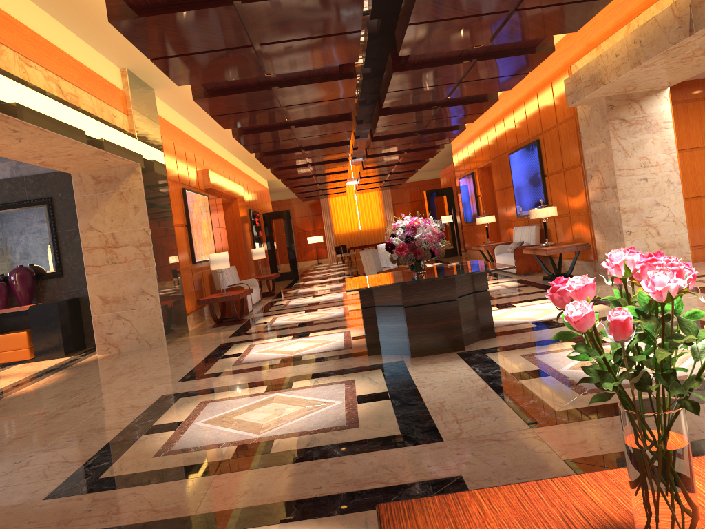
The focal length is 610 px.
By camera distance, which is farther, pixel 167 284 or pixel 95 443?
pixel 167 284

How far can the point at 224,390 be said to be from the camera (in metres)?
5.59

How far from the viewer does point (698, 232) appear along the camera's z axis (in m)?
10.1

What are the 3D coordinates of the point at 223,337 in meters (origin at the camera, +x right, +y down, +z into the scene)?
(-1.94, 1.46, 9.18)

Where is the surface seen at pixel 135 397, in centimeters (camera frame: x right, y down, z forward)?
(-207, 150, 583)

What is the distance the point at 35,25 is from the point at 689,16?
6739mm

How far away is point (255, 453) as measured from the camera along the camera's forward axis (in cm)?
372

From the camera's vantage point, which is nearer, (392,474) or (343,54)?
(392,474)

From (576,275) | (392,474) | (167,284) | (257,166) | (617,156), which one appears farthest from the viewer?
(257,166)

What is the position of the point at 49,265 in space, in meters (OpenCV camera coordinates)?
(-5.02, 0.42, 10.09)

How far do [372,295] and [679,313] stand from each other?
5.00m

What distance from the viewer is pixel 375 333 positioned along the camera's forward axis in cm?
621

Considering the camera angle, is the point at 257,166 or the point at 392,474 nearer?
the point at 392,474

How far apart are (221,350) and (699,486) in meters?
7.04

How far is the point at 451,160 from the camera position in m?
29.5

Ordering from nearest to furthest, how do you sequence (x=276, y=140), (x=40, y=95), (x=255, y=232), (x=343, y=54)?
(x=40, y=95) → (x=343, y=54) → (x=276, y=140) → (x=255, y=232)

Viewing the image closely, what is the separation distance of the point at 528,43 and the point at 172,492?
6811 millimetres

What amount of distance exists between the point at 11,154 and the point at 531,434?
260 inches

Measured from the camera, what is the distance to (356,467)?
3.27 m

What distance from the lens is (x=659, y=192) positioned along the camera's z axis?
29.3ft

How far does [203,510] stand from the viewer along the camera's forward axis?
9.84 ft

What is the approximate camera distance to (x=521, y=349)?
553cm

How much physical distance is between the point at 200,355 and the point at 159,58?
3.68 metres
